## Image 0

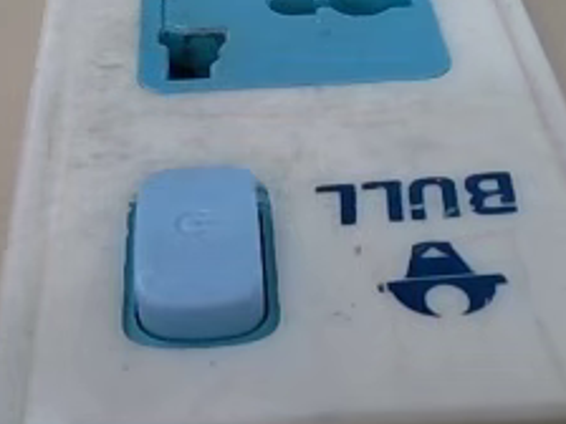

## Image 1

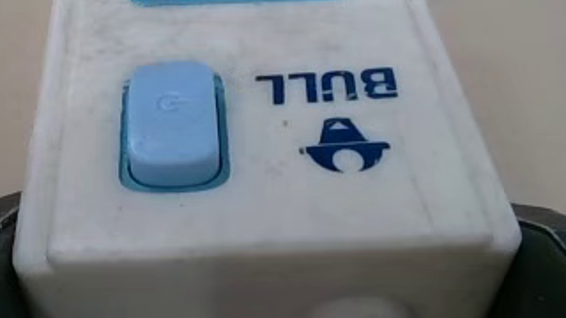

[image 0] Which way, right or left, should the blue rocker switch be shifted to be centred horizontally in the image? right
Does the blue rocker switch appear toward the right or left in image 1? left
